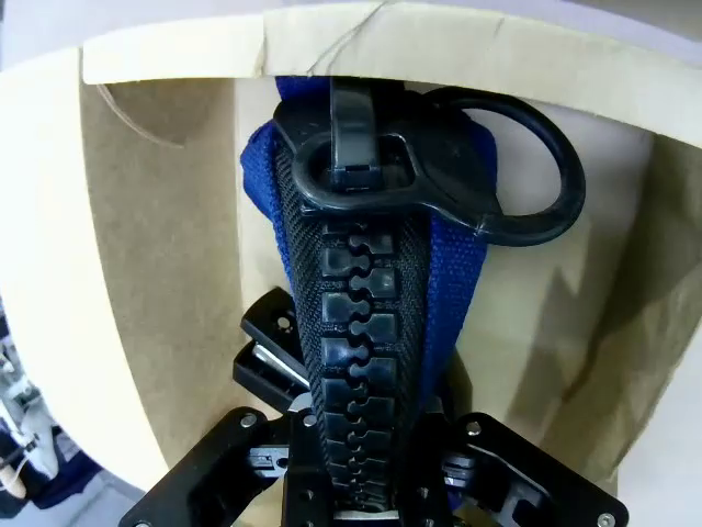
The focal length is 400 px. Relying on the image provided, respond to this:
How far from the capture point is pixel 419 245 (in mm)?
71

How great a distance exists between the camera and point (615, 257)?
14.1cm

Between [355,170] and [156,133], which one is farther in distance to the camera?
[156,133]

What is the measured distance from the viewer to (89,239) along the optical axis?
0.406ft

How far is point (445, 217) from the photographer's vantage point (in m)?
0.068

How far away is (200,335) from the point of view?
19.1 cm

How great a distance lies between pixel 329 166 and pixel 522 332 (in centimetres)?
13.9

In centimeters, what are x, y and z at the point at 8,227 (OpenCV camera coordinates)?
(-19.0, -2.4, 16.2)

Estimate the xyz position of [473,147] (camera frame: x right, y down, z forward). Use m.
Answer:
(0.025, -0.026, 0.078)

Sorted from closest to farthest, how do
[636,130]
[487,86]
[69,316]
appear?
1. [487,86]
2. [636,130]
3. [69,316]

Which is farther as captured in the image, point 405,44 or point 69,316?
point 69,316

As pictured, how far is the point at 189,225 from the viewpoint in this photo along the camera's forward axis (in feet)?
0.549

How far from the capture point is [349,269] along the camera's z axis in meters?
0.069

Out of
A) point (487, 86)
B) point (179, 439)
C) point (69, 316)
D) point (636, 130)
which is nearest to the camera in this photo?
point (487, 86)

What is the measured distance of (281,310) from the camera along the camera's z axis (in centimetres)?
19.6

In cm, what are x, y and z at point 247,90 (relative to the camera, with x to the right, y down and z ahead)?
(-4.8, -8.3, 16.7)

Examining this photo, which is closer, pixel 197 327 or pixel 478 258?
pixel 478 258

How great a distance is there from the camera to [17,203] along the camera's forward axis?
0.470 feet

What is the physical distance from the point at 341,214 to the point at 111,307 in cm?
11.6

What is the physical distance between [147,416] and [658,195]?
0.767 feet

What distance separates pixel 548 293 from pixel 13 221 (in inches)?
10.37

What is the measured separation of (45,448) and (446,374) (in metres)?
2.295

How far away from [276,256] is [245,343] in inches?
2.53
